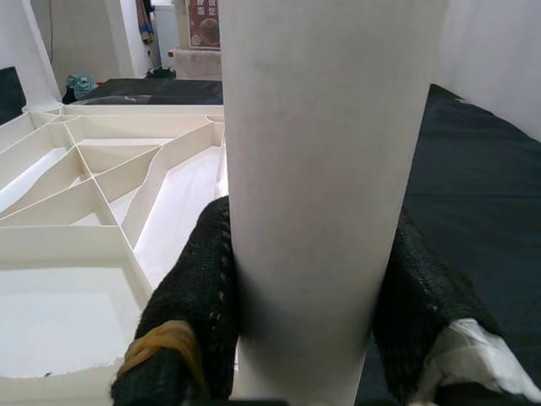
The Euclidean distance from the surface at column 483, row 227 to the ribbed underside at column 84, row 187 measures 384 mm.
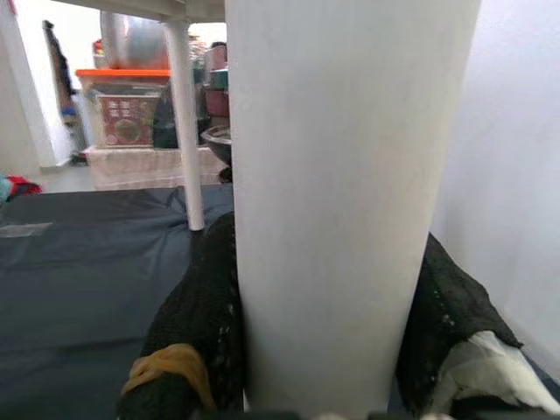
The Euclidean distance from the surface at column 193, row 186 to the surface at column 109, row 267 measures 185 mm.
